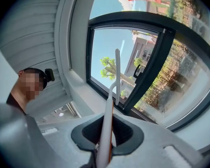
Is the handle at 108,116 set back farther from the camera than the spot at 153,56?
No

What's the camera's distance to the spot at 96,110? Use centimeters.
Estimated at 61.6 centimeters.

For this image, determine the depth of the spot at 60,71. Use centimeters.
About 122.2 centimeters from the camera.

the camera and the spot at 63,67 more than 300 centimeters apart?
No

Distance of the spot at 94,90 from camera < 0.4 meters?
No

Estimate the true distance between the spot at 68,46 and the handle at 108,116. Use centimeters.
Roughly 146.0 centimeters.

